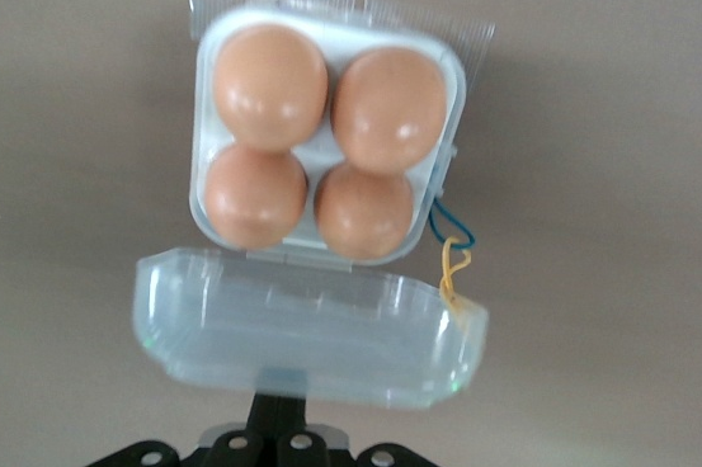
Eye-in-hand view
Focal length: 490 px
Can I get the width of the egg located at (389, 112)?
Answer: ~42 millimeters
